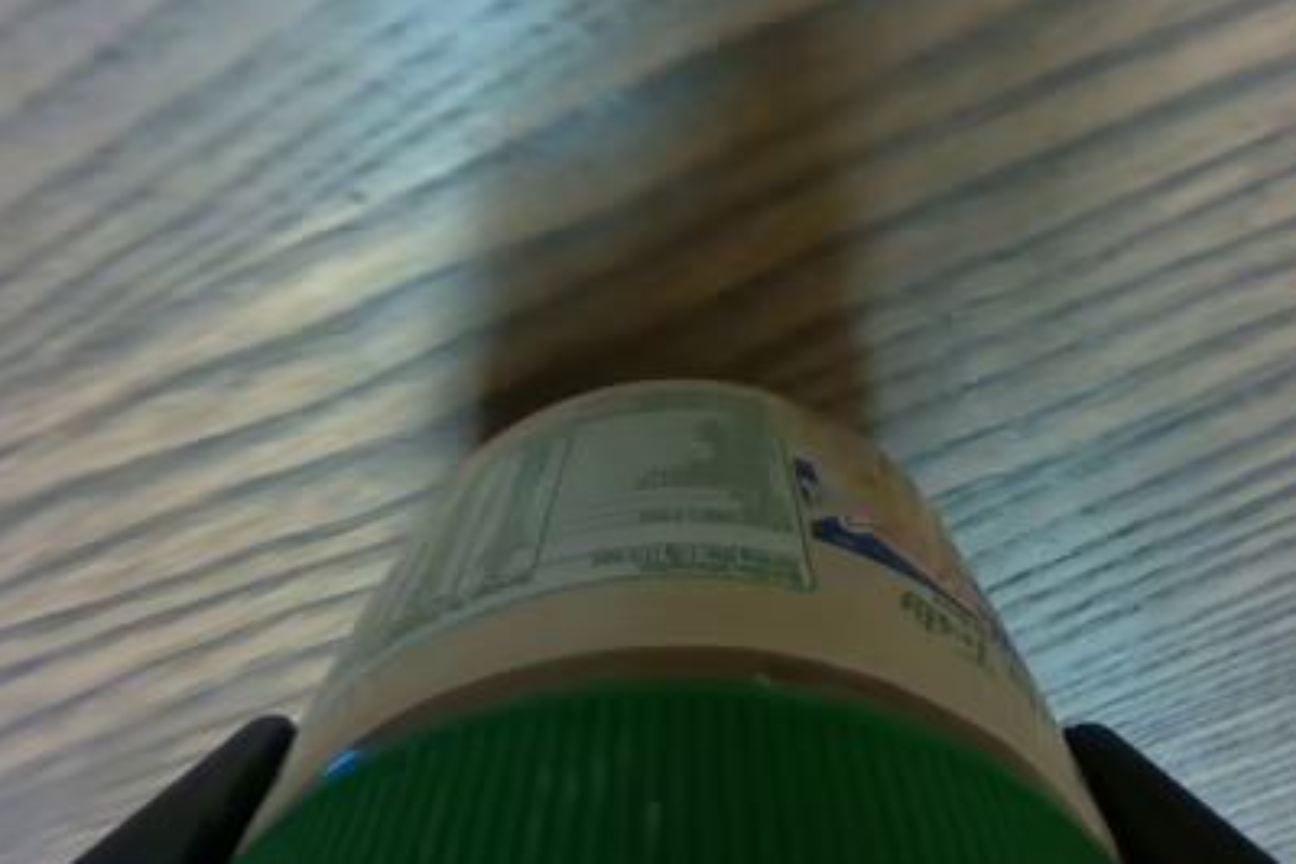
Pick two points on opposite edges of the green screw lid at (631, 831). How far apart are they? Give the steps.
True size ≈ 5.2 cm
Endpoints: (271, 831), (1080, 831)
Apparent size = 1080 - 271 = 809 px
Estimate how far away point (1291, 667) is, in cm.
15.5
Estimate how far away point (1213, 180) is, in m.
0.128
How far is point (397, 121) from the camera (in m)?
0.128
